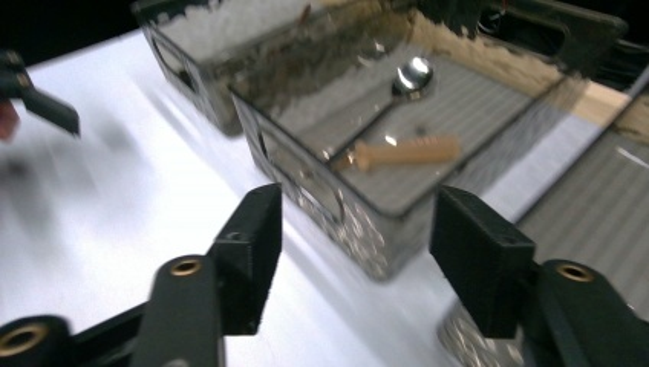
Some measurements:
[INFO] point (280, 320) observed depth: 7.8 inches
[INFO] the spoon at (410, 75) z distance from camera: 12.2 inches
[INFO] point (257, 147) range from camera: 9.6 inches
